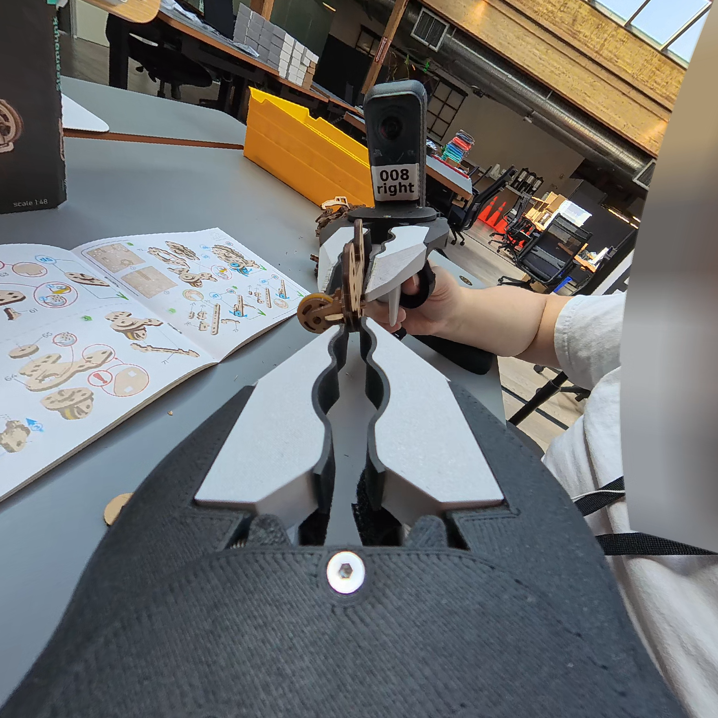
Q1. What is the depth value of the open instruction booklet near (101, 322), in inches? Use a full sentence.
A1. The open instruction booklet near (101, 322) has a depth from the camera of 7.5 in.

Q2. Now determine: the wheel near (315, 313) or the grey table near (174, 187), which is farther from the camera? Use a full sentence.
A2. Comparing how far the wheel near (315, 313) and the grey table near (174, 187) are from the camera, the farther is the grey table.

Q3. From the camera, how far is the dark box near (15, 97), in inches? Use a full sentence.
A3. The z-distance from the camera to the dark box near (15, 97) is 7.6 in.

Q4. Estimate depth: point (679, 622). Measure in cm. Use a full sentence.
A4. Seen from the camera, point (679, 622) lies at a depth of 19.4 cm.

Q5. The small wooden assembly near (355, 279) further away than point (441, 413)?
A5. yes

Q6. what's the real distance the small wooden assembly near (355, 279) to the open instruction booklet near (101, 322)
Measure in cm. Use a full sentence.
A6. distance from the small wooden assembly near (355, 279) to the open instruction booklet near (101, 322) is roughly 16.4 cm

